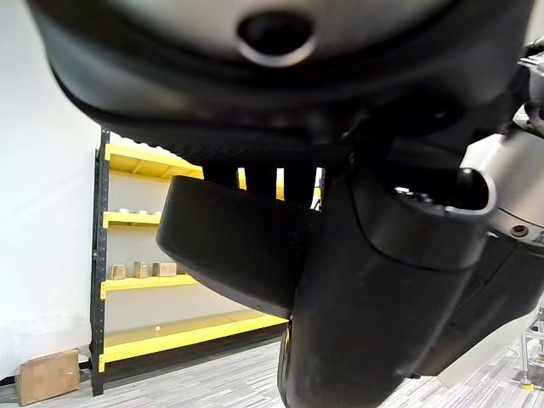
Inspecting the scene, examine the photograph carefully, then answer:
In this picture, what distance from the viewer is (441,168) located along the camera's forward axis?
0.203ft

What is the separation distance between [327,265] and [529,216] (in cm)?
14.7

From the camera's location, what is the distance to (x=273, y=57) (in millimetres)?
50

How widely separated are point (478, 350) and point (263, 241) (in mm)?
159

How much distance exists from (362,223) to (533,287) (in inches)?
5.73

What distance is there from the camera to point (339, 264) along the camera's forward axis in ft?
0.23

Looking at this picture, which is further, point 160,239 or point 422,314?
point 160,239

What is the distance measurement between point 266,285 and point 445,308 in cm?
5.6

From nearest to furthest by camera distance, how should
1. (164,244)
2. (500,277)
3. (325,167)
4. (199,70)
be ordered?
(199,70) < (325,167) < (164,244) < (500,277)

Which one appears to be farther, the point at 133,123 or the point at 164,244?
the point at 164,244

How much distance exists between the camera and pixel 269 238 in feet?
0.31

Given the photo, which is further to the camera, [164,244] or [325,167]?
[164,244]

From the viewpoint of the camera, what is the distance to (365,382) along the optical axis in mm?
79

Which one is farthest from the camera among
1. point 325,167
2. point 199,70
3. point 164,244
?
point 164,244

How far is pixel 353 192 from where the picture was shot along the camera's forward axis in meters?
0.07

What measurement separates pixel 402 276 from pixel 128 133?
0.08 metres

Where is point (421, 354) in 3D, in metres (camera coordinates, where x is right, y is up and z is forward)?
(0.040, -0.040, 0.075)

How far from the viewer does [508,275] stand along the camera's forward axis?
0.14 meters

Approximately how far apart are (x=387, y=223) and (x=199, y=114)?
0.164ft

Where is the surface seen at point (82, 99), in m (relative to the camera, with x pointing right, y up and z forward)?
(-0.045, 0.026, 0.058)

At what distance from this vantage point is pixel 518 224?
148 millimetres

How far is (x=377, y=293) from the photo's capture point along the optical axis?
67 mm

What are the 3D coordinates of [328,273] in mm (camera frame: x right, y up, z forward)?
(13, -16, 72)
